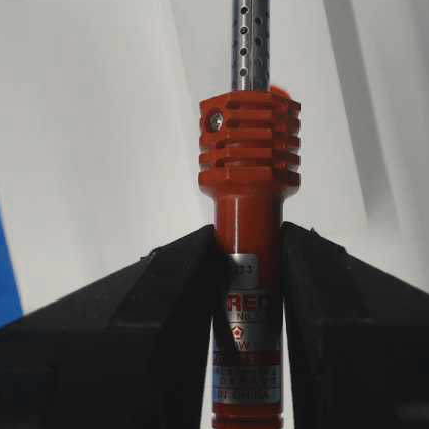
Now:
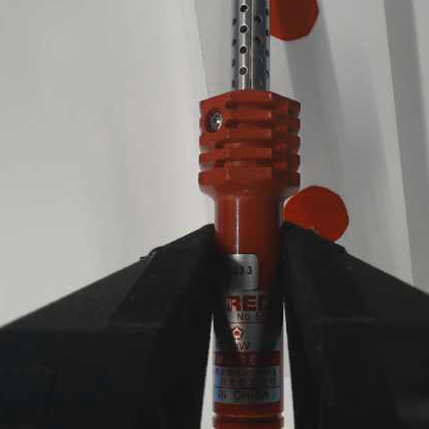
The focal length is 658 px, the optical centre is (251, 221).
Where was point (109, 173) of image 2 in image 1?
[101, 99]
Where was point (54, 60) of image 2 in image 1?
[54, 10]
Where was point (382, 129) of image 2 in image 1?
[319, 37]
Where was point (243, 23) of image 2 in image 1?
moved
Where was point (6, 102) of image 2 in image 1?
[17, 47]
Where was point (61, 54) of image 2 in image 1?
[59, 5]
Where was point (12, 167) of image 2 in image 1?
[22, 99]
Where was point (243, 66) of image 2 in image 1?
moved
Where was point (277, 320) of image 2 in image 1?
on the gripper
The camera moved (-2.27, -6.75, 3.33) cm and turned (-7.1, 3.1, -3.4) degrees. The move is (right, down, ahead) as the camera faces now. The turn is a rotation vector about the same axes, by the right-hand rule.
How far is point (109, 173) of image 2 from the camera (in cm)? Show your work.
Match in image 1: (101, 99)
Lens distortion: small
Corrected for the turn = (101, 99) rotated by (7.1, -3.1, 3.4) degrees = (68, 0)
Disparity in y = 0 - 173 = -173 px
Pixels from centre = 0 - 221 = -221 px
Depth = (focal length * move down - pixels from centre * move ahead) / disparity = (658 * (-6.75) - (-221) * 3.33) / (-173) = (-4441.5 - (-735.93)) / (-173) = -3705.57 / (-173) = 21.4 cm
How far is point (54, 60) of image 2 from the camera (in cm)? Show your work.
Match in image 1: (54, 10)
Lens distortion: small
Corrected for the turn = (54, 10) rotated by (7.1, -3.1, 3.4) degrees = (20, -102)
Disparity in y = -102 - 60 = -162 px
Pixels from centre = -102 - 221 = -323 px
Depth = (focal length * move down - pixels from centre * move ahead) / disparity = (658 * (-6.75) - (-323) * 3.33) / (-162) = (-4441.5 - (-1075.59)) / (-162) = -3365.91 / (-162) = 20.8 cm
